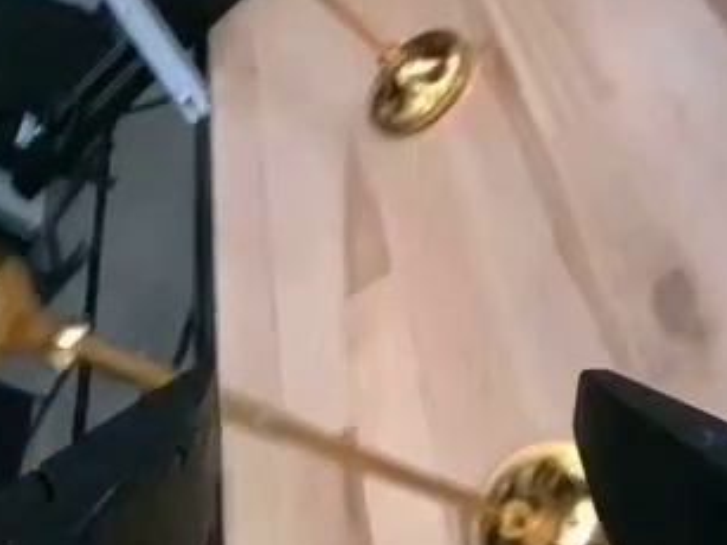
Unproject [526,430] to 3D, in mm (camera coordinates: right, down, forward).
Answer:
(64, 62, 304)

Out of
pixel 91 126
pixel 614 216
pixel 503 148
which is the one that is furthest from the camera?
pixel 91 126

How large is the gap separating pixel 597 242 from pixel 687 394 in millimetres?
75

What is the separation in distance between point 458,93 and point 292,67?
0.572 ft

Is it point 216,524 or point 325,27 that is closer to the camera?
point 216,524

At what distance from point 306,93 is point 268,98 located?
43mm

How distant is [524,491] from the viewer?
11.38 inches

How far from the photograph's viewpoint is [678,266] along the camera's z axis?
0.290 meters

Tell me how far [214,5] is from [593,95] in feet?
1.340

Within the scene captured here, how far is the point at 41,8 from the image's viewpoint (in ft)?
10.559

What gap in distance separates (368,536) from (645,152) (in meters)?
0.201

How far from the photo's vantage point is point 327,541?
13.66 inches

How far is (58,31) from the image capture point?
319.3cm

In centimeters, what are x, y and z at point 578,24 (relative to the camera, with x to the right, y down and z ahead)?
(10.5, -12.1, 37.4)

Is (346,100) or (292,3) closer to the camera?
(346,100)

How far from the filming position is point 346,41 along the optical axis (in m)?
0.509

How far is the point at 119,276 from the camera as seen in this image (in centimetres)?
243.6

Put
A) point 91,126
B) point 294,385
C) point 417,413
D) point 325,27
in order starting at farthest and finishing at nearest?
point 91,126 > point 325,27 > point 294,385 > point 417,413

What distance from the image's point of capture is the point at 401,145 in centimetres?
42.7

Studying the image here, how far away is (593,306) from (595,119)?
0.091 m

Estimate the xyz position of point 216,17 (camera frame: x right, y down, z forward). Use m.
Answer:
(-0.128, -0.222, 0.658)

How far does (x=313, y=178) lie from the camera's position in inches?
18.50

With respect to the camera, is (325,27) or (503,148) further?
(325,27)
